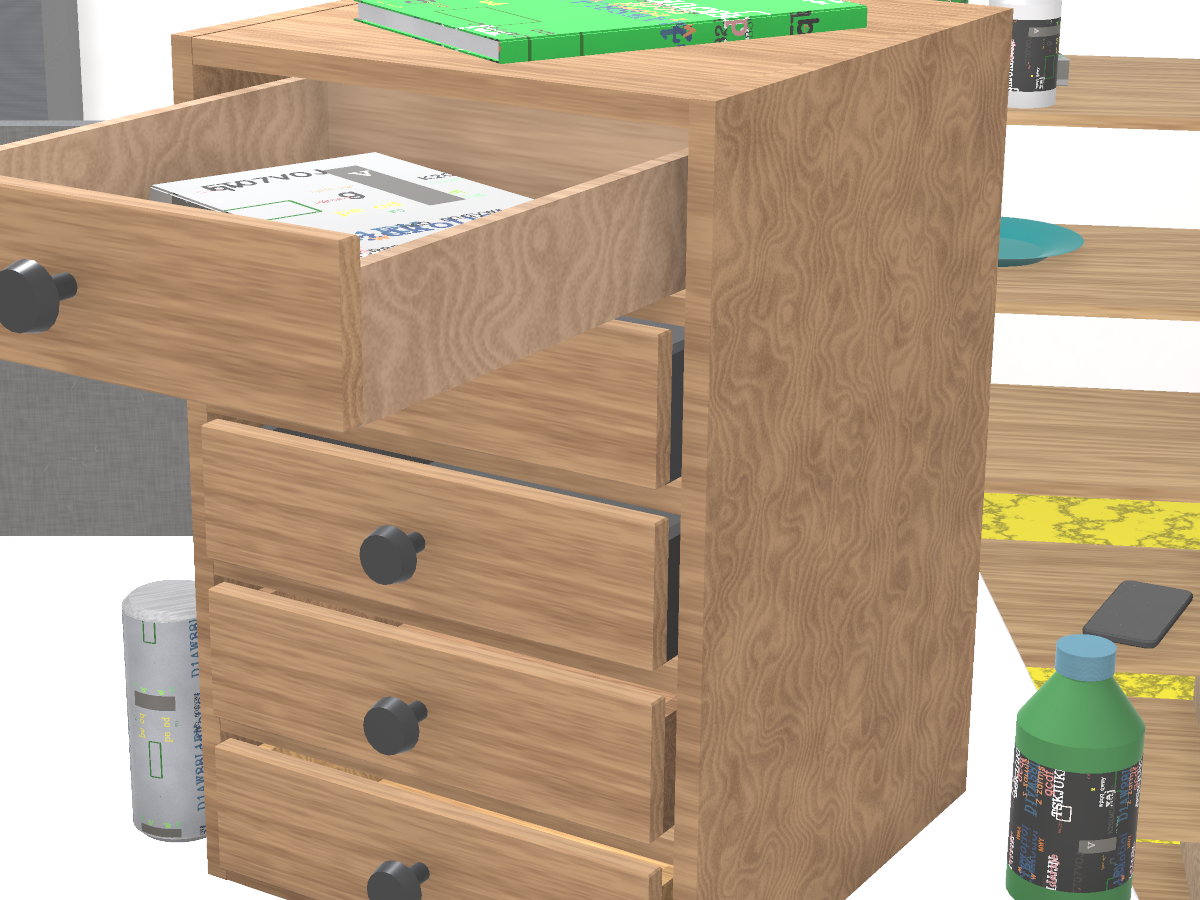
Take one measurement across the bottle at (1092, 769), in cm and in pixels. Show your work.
Physical span ≈ 6.4 cm
Edges: (1013, 764), (1141, 773)
Span in the image = √((1141 - 1013)² + (773 - 764)²) = 128 px
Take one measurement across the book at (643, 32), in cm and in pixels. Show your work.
Physical span ≈ 20.1 cm
Edges: (394, 32), (817, 32)
Span in the image = 817 - 394 = 423 px
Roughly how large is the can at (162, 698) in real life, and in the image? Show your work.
Physical span ≈ 14.0 cm
Edges: (157, 581), (169, 841)
Span in the image = √((169 - 157)² + (841 - 581)²) = 260 px
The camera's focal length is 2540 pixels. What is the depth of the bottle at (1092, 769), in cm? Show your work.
Distance from the camera = focal length · physical span / span in the image = 2540 · 6.4 / 128 = 127.0 cm
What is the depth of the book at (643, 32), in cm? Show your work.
Distance from the camera = focal length · physical span / span in the image = 2540 · 20.1 / 423 = 120.7 cm
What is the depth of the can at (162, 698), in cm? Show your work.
Distance from the camera = focal length · physical span / span in the image = 2540 · 14.0 / 260 = 136.8 cm
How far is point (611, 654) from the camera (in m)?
1.134
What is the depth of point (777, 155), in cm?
109.9
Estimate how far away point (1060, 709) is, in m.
1.272
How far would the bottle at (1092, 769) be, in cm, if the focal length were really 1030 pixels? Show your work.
Distance from the camera = focal length · physical span / span in the image = 1030 · 6.4 / 128 = 51.5 cm
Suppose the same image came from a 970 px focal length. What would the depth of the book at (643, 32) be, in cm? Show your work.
Distance from the camera = focal length · physical span / span in the image = 970 · 20.1 / 423 = 46.1 cm
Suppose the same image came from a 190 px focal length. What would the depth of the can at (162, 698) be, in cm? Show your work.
Distance from the camera = focal length · physical span / span in the image = 190 · 14.0 / 260 = 10.2 cm
